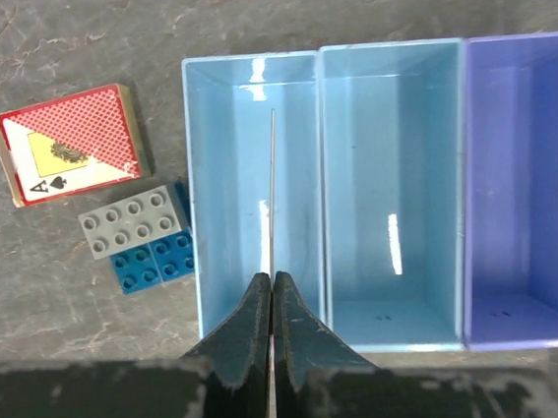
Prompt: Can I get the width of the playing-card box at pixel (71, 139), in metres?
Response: About 0.064 metres.

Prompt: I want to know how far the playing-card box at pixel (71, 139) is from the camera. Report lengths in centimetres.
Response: 29.1 centimetres or so.

